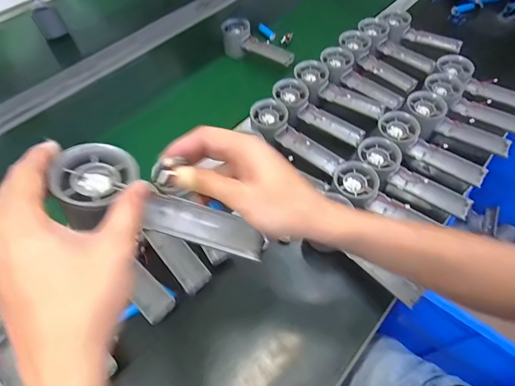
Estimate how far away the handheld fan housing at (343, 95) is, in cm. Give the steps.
Edges: (298, 63), (378, 119)
Physical size ~ 16.4 cm
Apparent size = sqrt((378 - 298)**2 + (119 - 63)**2) = 98 px
Focal length ~ 330 px
Distance = focal length * physical size / apparent size = 330 * 16.4 / 98 = 55.2 cm
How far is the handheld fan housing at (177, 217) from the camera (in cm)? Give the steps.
Edges: (53, 195), (260, 233)
Physical size ~ 16.3 cm
Apparent size = sqrt((260 - 53)**2 + (233 - 195)**2) = 210 px
Distance = focal length * physical size / apparent size = 330 * 16.3 / 210 = 25.6 cm
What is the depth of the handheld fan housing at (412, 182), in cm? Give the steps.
Edges: (361, 142), (464, 219)
Physical size ~ 17.8 cm
Apparent size = sqrt((464 - 361)**2 + (219 - 142)**2) = 129 px
Distance = focal length * physical size / apparent size = 330 * 17.8 / 129 = 45.5 cm
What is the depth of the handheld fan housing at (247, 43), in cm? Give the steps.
Edges: (223, 43), (294, 54)
Physical size ~ 14.0 cm
Apparent size = sqrt((294 - 223)**2 + (54 - 43)**2) = 72 px
Distance = focal length * physical size / apparent size = 330 * 14.0 / 72 = 64.2 cm
